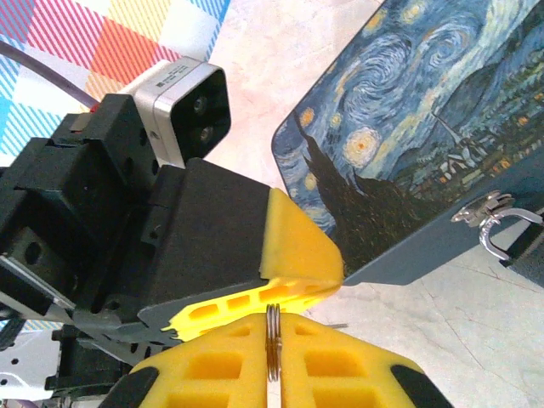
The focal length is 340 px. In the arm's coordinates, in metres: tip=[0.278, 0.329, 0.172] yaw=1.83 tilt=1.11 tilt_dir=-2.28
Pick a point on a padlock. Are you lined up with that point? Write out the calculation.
Padlock: pixel (523, 252)
Where the gripper would land if lowered vertically: (481, 331)
Error right in the image ≈ 0.036 m
Error up in the image ≈ 0.035 m
Image right, in the arm's axes = (cos(yaw), sin(yaw)) = (cos(1.83), sin(1.83)) = (-0.256, 0.967)
Image up, in the arm's axes = (-sin(yaw), cos(yaw)) = (-0.967, -0.256)
Move = error right × image right + error up × image up = 0.036 × (-0.256, 0.967) + 0.035 × (-0.967, -0.256) = (-0.043, 0.026) m
Target = tip + move = (0.278, 0.329) + (-0.043, 0.026) = (0.235, 0.355) m
Length of the move = √((-0.043)² + 0.026²) = 0.050 m
Lined up (within 0.02 m)? 0.050 ≥ 0.02, so no
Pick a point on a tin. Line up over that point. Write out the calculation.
Tin: pixel (408, 144)
Where the gripper would land if lowered vertically: (481, 331)
Error right in the image ≈ 0.012 m (measured in the arm's xy plane; from this camera angle, the point appears left of the landing spot)
Error up in the image ≈ 0.087 m
Image right, in the arm's axes = (cos(yaw), sin(yaw)) = (cos(1.83), sin(1.83)) = (-0.256, 0.967)
Image up, in the arm's axes = (-sin(yaw), cos(yaw)) = (-0.967, -0.256)
Move = error right × image right + error up × image up = 0.012 × (-0.256, 0.967) + 0.087 × (-0.967, -0.256) = (-0.087, -0.011) m
Target = tip + move = (0.278, 0.329) + (-0.087, -0.011) = (0.191, 0.318) m
Length of the move = √((-0.087)² + (-0.011)²) = 0.088 m
Already lined up (within 0.02 m)? 0.088 ≥ 0.02, so no
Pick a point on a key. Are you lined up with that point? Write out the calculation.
Key: pixel (272, 340)
Where the gripper would land if lowered vertically: (481, 331)
Error right in the image ≈ 0.013 m (measured in the arm's xy plane; from this camera angle, the point appears left of the landing spot)
Error up in the image ≈ -0.002 m
Image right, in the arm's axes = (cos(yaw), sin(yaw)) = (cos(1.83), sin(1.83)) = (-0.256, 0.967)
Image up, in the arm's axes = (-sin(yaw), cos(yaw)) = (-0.967, -0.256)
Move = error right × image right + error up × image up = 0.013 × (-0.256, 0.967) + (-0.002) × (-0.967, -0.256) = (-0.001, 0.013) m
Target = tip + move = (0.278, 0.329) + (-0.001, 0.013) = (0.277, 0.342) m
Length of the move = √((-0.001)² + 0.013²) = 0.013 m
Lined up (within 0.02 m)? 0.013 < 0.02, so yes
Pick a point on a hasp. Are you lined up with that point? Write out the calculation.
Hasp: pixel (476, 212)
Where the gripper would land if lowered vertically: (481, 331)
Error right in the image ≈ 0.029 m
Error up in the image ≈ 0.050 m
Image right, in the arm's axes = (cos(yaw), sin(yaw)) = (cos(1.83), sin(1.83)) = (-0.256, 0.967)
Image up, in the arm's axes = (-sin(yaw), cos(yaw)) = (-0.967, -0.256)
Move = error right × image right + error up × image up = 0.029 × (-0.256, 0.967) + 0.050 × (-0.967, -0.256) = (-0.056, 0.015) m
Target = tip + move = (0.278, 0.329) + (-0.056, 0.015) = (0.222, 0.344) m
Length of the move = √((-0.056)² + 0.015²) = 0.058 m
Lined up (within 0.02 m)? 0.058 ≥ 0.02, so no
